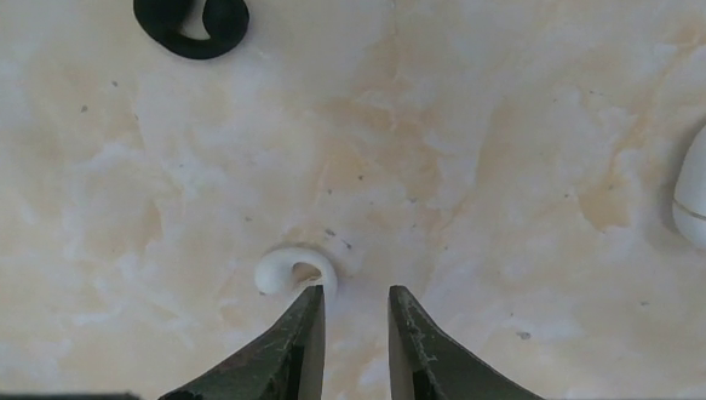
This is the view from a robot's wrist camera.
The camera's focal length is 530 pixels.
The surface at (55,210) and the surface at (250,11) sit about 0.091m from each other.
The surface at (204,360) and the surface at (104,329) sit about 0.038m from each other.
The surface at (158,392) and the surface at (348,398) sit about 0.077m from each other.
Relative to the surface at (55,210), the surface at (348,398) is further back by 0.038m.
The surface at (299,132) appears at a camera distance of 0.156m.
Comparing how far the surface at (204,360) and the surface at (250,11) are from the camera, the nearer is the surface at (250,11).
